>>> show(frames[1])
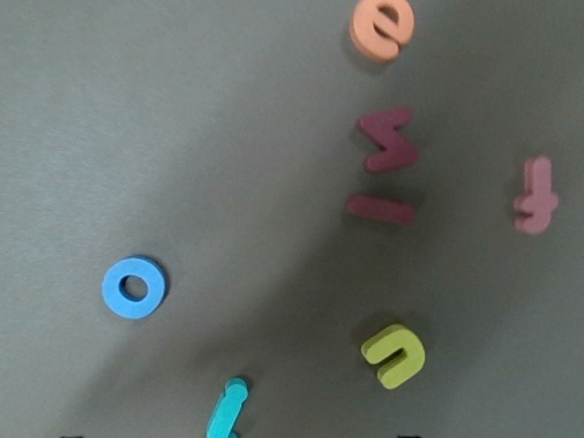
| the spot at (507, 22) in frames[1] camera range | 0.23 m. |
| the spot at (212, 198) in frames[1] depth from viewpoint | 0.22 m. |
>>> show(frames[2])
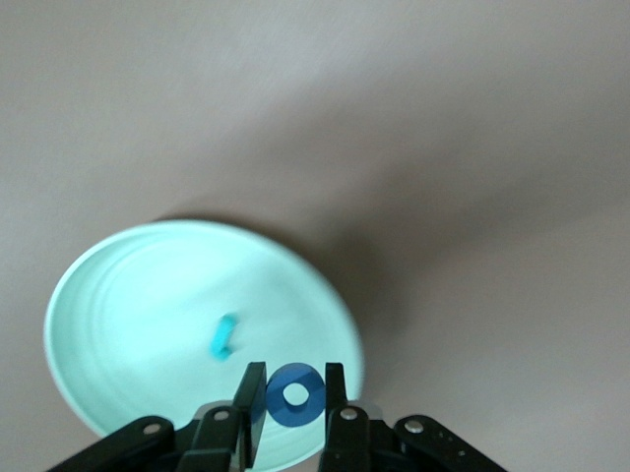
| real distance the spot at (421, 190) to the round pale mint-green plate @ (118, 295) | 0.20 m. |
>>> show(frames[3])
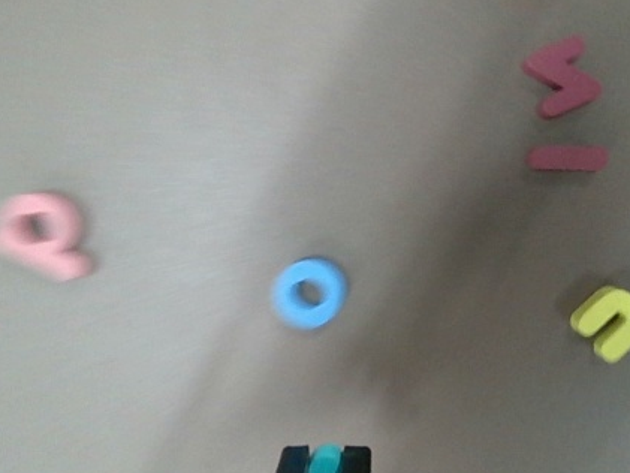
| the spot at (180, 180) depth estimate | 0.22 m. |
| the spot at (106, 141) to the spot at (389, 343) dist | 0.13 m. |
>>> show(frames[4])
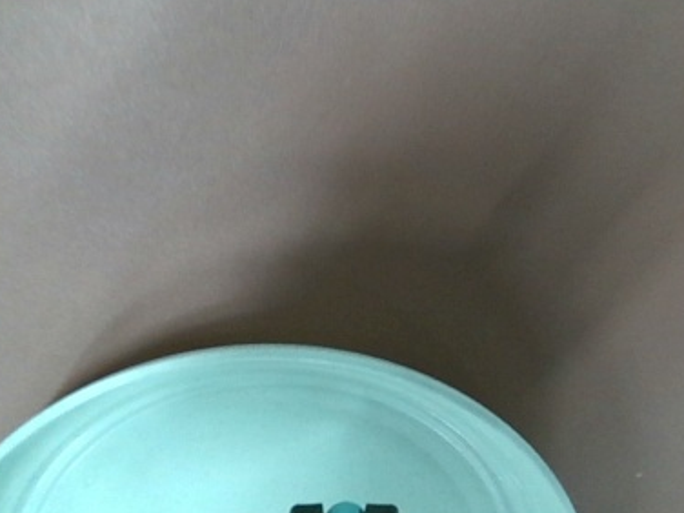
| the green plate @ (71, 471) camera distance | 0.20 m. |
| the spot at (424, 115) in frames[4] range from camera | 0.19 m. |
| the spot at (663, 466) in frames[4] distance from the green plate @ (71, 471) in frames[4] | 0.18 m. |
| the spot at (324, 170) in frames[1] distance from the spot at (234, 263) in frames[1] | 0.05 m. |
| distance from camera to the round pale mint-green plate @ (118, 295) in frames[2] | 0.24 m. |
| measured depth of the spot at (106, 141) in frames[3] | 0.22 m. |
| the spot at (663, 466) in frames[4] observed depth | 0.22 m. |
